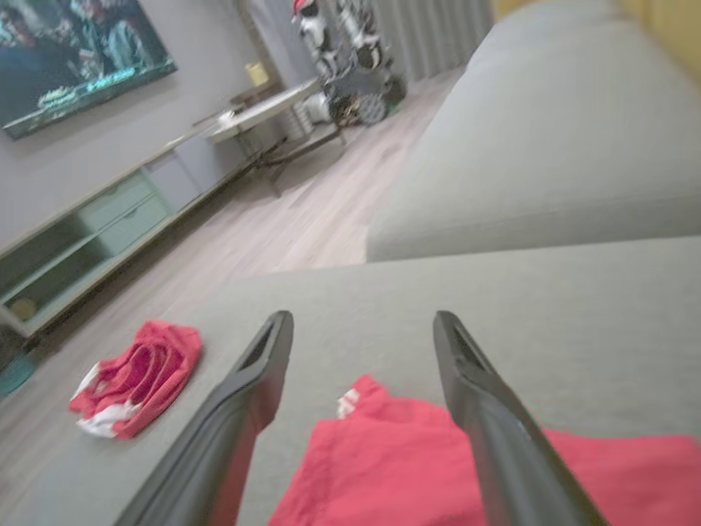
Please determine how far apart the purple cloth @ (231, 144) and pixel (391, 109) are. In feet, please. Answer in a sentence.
I can't find the purple cloth in this picture.

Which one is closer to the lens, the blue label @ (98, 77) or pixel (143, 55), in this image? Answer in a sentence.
No blue label in view, so I can't say.

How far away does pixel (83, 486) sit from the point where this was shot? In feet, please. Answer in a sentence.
It's 1.2 feet away.

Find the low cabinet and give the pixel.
(96, 234)

